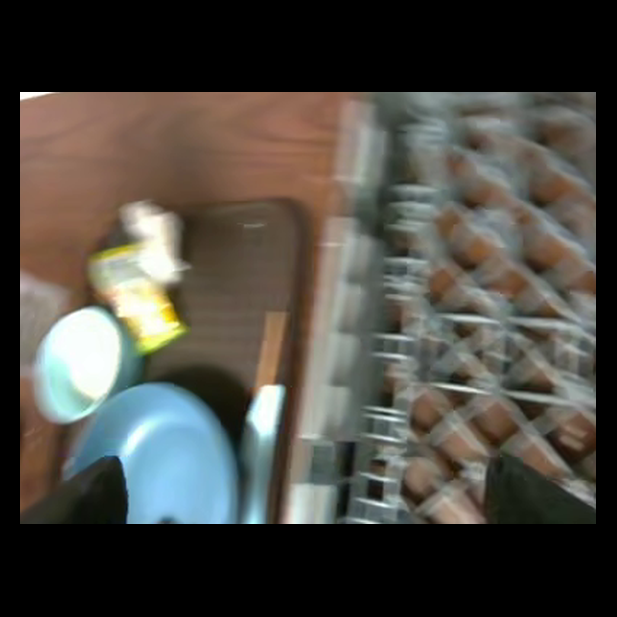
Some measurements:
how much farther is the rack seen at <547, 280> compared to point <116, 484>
0.263 m.

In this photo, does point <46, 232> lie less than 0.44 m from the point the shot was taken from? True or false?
False.

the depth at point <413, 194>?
0.419 m.

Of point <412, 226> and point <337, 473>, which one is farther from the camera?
Point <412, 226>.

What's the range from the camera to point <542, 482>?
0.081 m.

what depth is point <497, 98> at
0.394 m.

